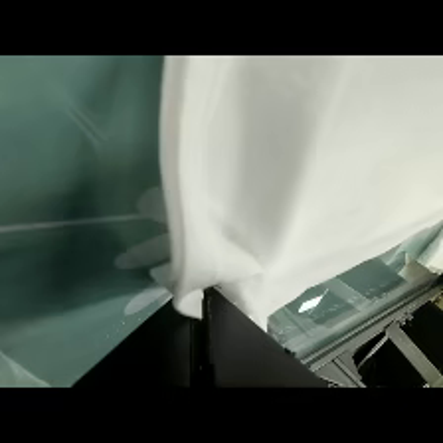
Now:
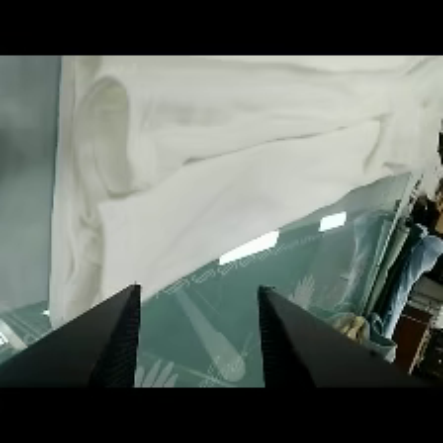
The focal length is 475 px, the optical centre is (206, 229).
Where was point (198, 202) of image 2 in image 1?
out of view
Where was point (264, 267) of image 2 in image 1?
out of view
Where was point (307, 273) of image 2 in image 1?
out of view
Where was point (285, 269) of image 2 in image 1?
out of view
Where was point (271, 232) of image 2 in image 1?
out of view
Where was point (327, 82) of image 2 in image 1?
out of view
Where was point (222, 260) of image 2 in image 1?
out of view
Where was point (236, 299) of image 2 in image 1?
out of view
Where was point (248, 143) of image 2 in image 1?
out of view
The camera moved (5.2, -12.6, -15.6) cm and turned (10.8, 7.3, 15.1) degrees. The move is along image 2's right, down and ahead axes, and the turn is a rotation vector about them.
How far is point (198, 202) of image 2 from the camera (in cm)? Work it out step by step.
Match in image 1: out of view, so can't triangulate
Estimated depth ~ 30.8 cm
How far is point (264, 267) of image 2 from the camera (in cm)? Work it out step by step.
Match in image 1: out of view, so can't triangulate
Estimated depth ~ 44.8 cm
